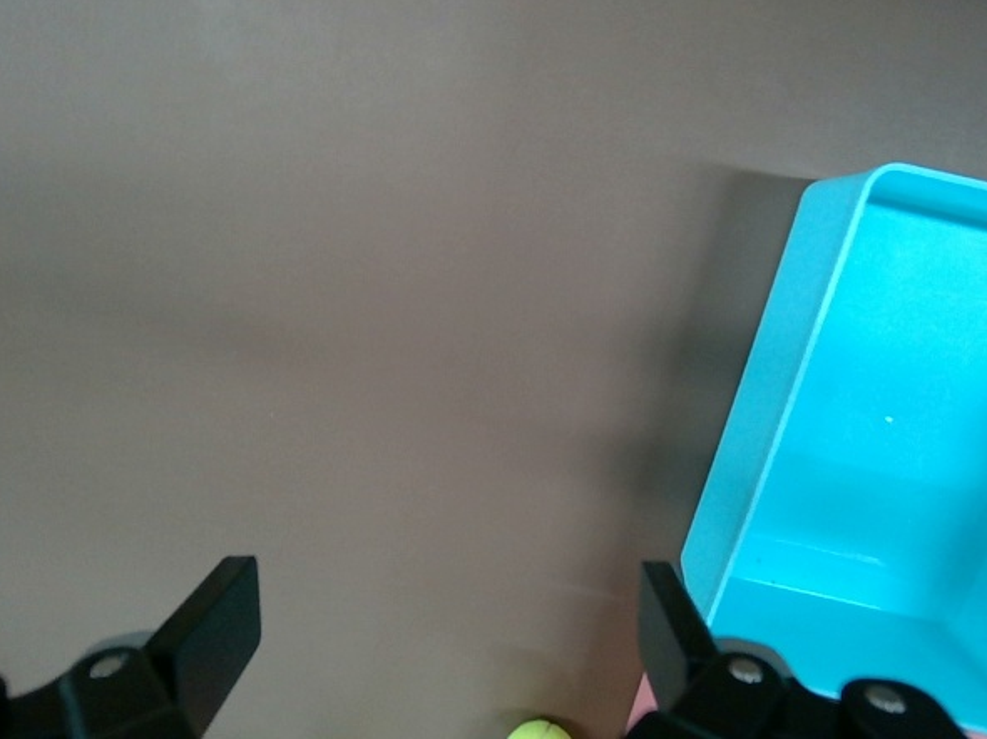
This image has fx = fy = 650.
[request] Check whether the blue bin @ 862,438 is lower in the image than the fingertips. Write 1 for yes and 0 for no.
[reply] 0
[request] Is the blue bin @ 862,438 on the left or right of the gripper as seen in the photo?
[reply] right
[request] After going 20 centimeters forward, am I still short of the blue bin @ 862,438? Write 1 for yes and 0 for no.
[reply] 1
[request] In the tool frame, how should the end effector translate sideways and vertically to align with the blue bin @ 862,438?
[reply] right 28.1 centimeters, down 4.8 centimeters
